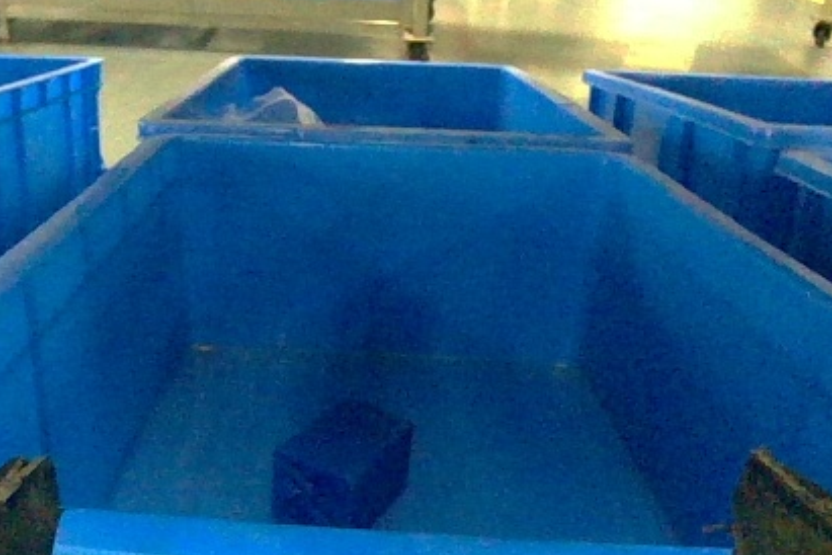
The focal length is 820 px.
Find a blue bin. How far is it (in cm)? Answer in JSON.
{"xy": [571, 329], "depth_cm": 56.9}
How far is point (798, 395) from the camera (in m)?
0.311
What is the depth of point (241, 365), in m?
0.572
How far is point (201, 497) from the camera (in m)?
0.441
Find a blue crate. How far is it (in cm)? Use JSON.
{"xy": [503, 108], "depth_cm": 94.7}
